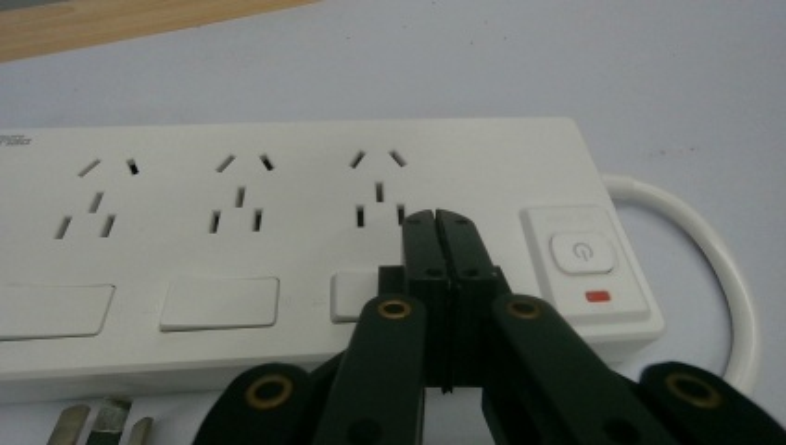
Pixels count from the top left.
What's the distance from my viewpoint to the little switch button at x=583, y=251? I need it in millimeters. about 118 mm
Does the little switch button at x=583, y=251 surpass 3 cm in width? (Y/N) N
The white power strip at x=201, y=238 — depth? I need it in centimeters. about 11.8 cm
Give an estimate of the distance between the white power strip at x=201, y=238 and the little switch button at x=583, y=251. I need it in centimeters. about 11.2 cm
